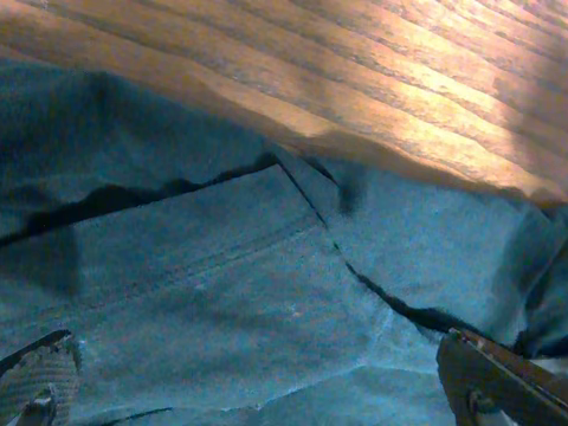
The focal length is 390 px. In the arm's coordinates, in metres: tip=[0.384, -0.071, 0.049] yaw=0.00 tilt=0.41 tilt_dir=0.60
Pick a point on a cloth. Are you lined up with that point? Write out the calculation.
Cloth: at (256, 276)
Going straight down, the gripper lands at: (220, 288)
Error right in the picture ≈ 0.013 m
Error up in the picture ≈ 0.002 m
Picture right, in the arm's axes = (cos(yaw), sin(yaw)) = (cos(0.00), sin(0.00)) = (1.000, 0.000)
Picture up, in the arm's axes = (-sin(yaw), cos(yaw)) = (0.000, 1.000)
Move = error right × picture right + error up × picture up = 0.013 × (1.000, 0.000) + 0.002 × (0.000, 1.000) = (0.013, 0.002) m
Goal = tip + move = (0.384, -0.071) + (0.013, 0.002) = (0.397, -0.069) m
Length of the move = √(0.013² + 0.002²) = 0.013 m
Lined up (within 0.02 m)? 0.013 < 0.02, so yes
